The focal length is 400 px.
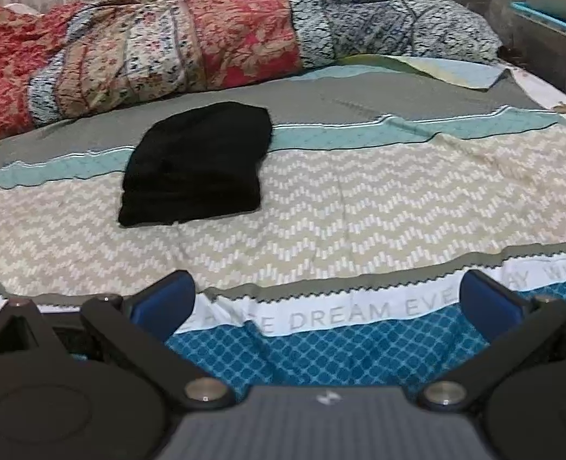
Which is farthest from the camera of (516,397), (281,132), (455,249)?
(281,132)

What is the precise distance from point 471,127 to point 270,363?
1.654 ft

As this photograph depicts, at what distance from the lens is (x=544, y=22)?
0.69 meters

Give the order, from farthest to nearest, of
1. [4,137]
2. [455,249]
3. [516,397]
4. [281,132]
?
[4,137] > [281,132] > [455,249] > [516,397]

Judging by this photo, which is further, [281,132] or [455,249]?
[281,132]

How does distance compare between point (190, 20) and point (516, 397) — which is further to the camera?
point (190, 20)

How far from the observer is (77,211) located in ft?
1.80

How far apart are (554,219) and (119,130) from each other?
758 millimetres

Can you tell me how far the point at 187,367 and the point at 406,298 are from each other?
0.33m

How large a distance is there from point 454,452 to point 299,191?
0.48m

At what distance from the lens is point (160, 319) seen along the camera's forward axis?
109 mm

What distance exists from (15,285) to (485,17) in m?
1.28

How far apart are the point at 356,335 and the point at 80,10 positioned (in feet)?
3.85

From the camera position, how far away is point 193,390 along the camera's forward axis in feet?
0.20

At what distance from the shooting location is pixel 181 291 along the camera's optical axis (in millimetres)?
121

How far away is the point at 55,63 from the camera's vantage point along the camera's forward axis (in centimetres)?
84.0

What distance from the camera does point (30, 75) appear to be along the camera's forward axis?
0.81 meters

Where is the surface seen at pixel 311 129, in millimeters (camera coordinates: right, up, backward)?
(46, 164, -649)

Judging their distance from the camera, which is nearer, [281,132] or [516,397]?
[516,397]

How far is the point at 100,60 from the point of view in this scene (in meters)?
0.79

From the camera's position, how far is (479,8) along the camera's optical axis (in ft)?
3.27

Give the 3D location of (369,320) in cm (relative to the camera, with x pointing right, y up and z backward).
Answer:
(7.5, -8.2, -35.1)

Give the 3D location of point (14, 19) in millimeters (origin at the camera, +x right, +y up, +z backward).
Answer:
(-903, 636, -976)
